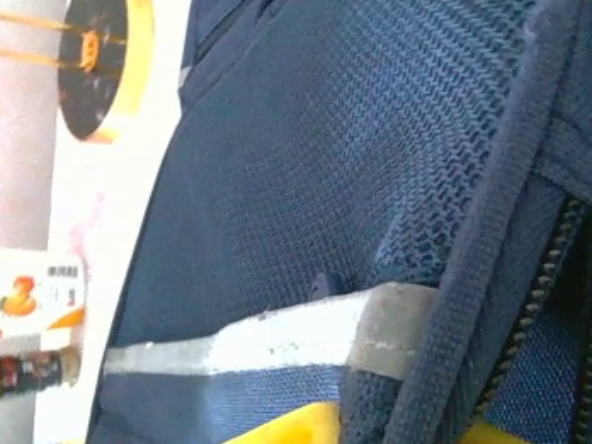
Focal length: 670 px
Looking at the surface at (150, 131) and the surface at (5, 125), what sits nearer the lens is the surface at (150, 131).
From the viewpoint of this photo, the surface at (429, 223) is 8 centimetres away.
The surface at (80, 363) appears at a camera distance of 63 centimetres.
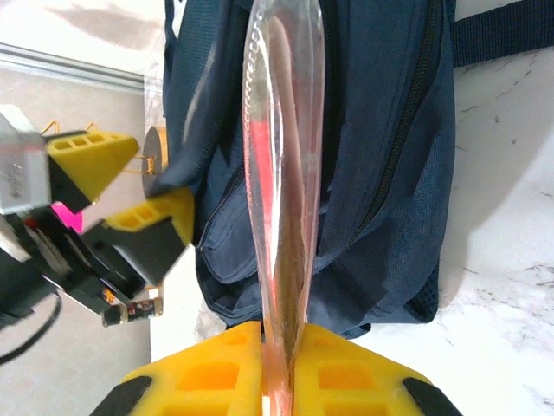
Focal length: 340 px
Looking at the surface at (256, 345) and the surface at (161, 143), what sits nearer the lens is the surface at (256, 345).
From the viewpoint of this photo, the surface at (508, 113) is 17 centimetres away.
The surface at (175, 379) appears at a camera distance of 6 centimetres.
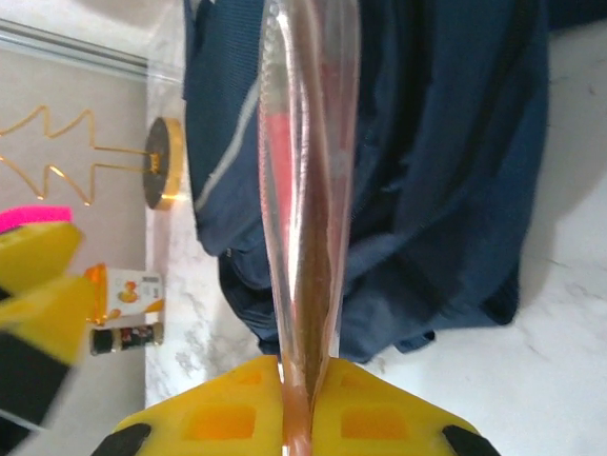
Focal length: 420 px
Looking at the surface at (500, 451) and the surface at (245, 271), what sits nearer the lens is the surface at (500, 451).
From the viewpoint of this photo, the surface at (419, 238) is 21 centimetres away.
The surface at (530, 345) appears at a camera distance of 21 centimetres.
